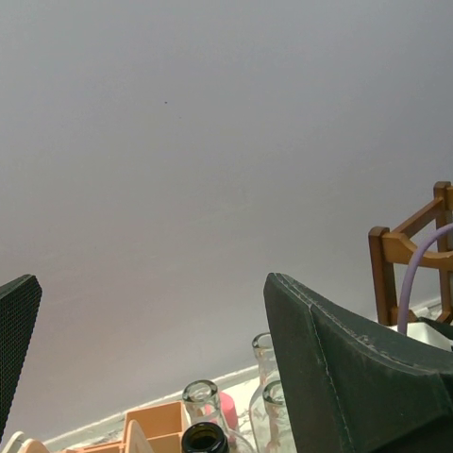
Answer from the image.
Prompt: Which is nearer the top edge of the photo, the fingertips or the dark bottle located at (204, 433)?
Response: the fingertips

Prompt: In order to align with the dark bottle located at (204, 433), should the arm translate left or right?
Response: right

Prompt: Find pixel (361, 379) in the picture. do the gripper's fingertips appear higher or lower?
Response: higher

